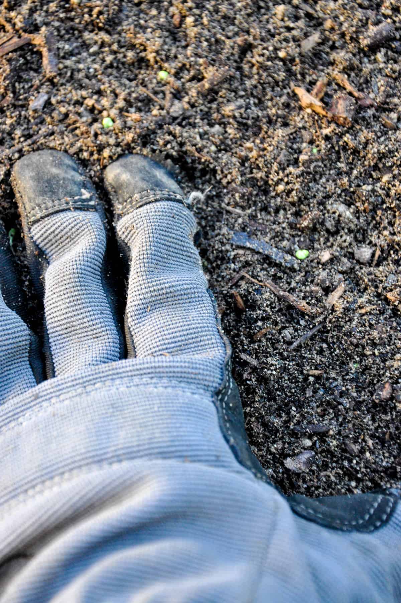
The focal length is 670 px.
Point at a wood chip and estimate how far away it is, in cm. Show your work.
Pixel: (284, 295)
Edge pixels: (243, 272), (316, 313)
Span in pixels = √((316 − 243)² + (313 − 272)²) = 84 px
Real span ≈ 2.2 cm
Distance = focal length × real span / span in pixels = 670 × 2.2 / 84 = 17.5 cm
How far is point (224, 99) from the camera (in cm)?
18.9
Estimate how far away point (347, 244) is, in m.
0.180
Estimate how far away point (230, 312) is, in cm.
17.6
